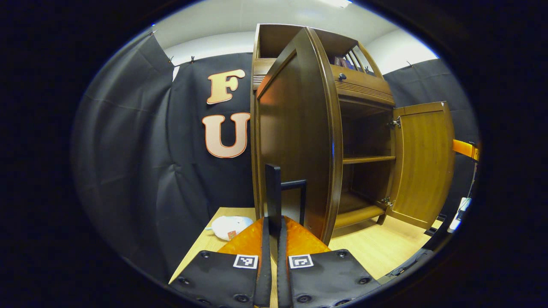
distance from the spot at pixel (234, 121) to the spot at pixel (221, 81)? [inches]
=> The straight-line distance between the spot at pixel (234, 121) and the spot at pixel (221, 81) is 13.9 in.
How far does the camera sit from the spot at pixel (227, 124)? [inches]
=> Relative to the camera, the spot at pixel (227, 124) sits at a depth of 29.9 in.
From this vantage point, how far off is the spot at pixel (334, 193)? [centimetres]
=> The estimated depth of the spot at pixel (334, 193) from the camera is 12.0 cm.
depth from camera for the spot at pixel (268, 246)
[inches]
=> From where the picture was taken, the spot at pixel (268, 246) is about 3.2 in away.
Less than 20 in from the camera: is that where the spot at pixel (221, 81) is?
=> No.
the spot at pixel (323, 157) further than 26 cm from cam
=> No.
